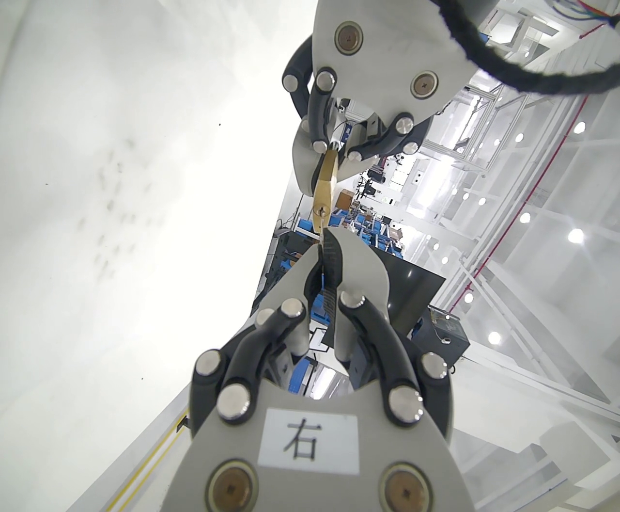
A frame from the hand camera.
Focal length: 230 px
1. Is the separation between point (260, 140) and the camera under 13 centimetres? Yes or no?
No
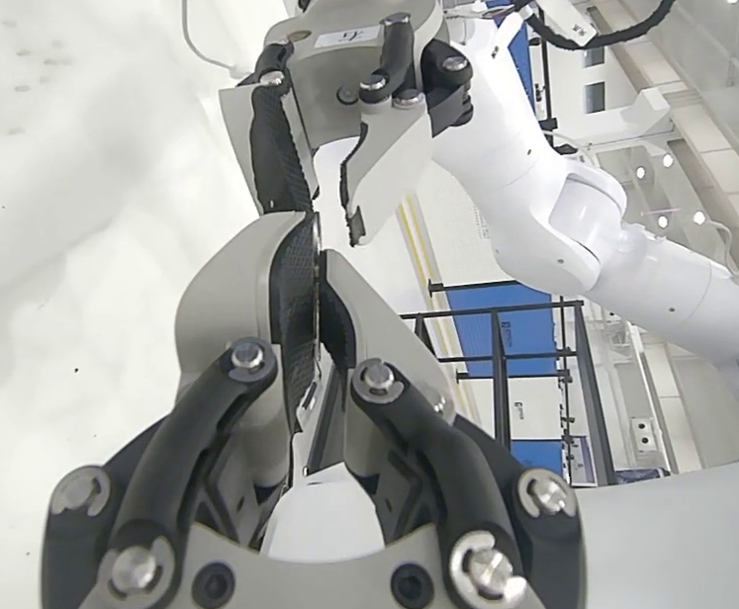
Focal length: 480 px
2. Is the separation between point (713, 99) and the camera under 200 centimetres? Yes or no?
No
